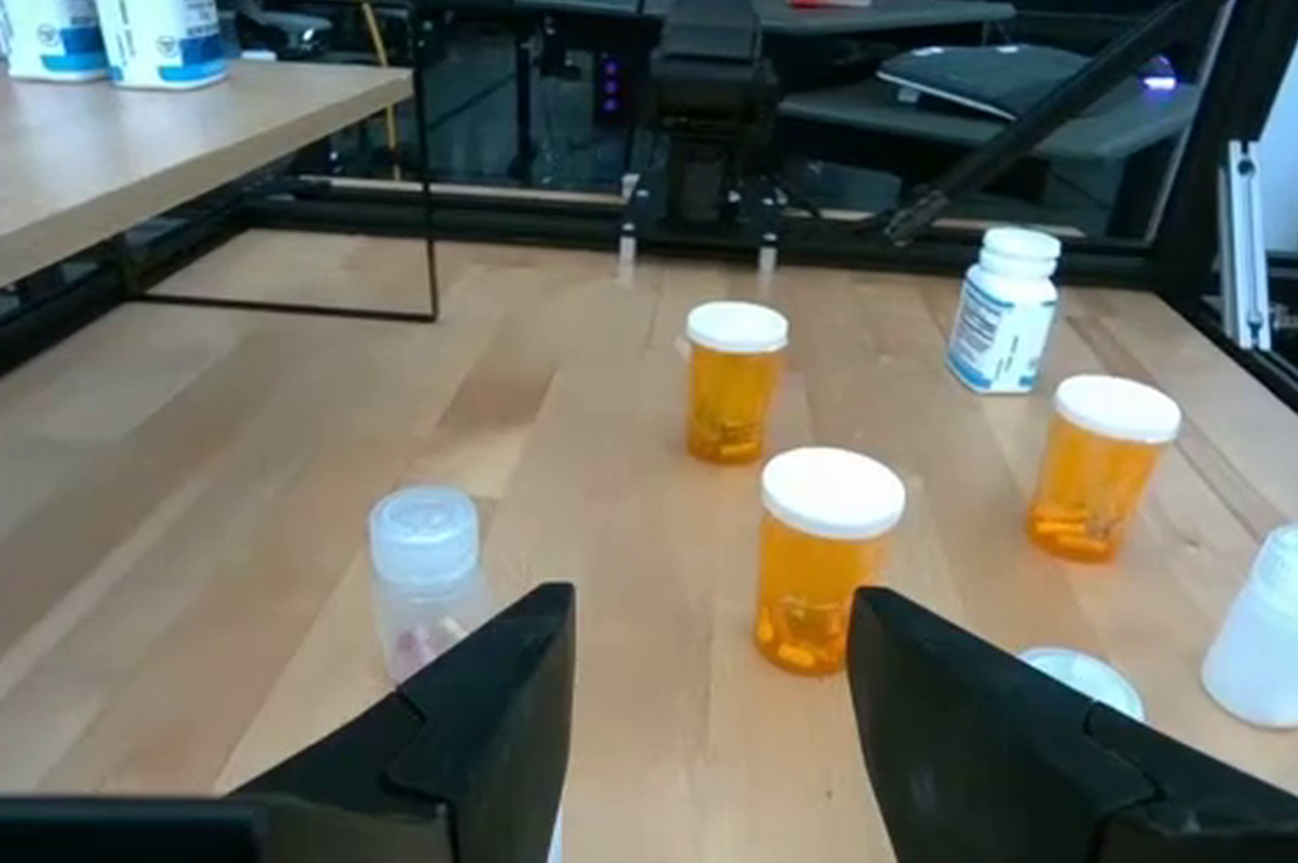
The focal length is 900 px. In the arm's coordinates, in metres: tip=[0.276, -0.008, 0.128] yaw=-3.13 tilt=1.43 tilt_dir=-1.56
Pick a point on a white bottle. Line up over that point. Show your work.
White bottle: at (1006, 297)
Spot straight below the gripper: below the image
Error right in the image ≈ 0.193 m
Error up in the image ≈ 0.388 m
Image right, in the arm's axes = (cos(yaw), sin(yaw)) = (cos(-3.13), sin(-3.13)) = (-1.000, -0.012)
Image up, in the arm's axes = (-sin(yaw), cos(yaw)) = (0.012, -1.000)
Move = error right × image right + error up × image up = 0.193 × (-1.000, -0.012) + 0.388 × (0.012, -1.000) = (-0.188, -0.390) m
New position = tip + move = (0.276, -0.008) + (-0.188, -0.390) = (0.088, -0.398) m
Distance to move = √((-0.188)² + (-0.390)²) = 0.433 m
Lined up before moving (within 0.02 m)? 0.433 ≥ 0.02, so no
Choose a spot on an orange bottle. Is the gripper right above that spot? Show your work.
Orange bottle: at (1116, 416)
Spot straight below the gripper: below the image
Error right in the image ≈ 0.178 m
Error up in the image ≈ 0.228 m
Image right, in the arm's axes = (cos(yaw), sin(yaw)) = (cos(-3.13), sin(-3.13)) = (-1.000, -0.012)
Image up, in the arm's axes = (-sin(yaw), cos(yaw)) = (0.012, -1.000)
Move = error right × image right + error up × image up = 0.178 × (-1.000, -0.012) + 0.228 × (0.012, -1.000) = (-0.175, -0.230) m
New position = tip + move = (0.276, -0.008) + (-0.175, -0.230) = (0.101, -0.238) m
Distance to move = √((-0.175)² + (-0.230)²) = 0.289 m
Lined up (within 0.02 m)? 0.289 ≥ 0.02, so no
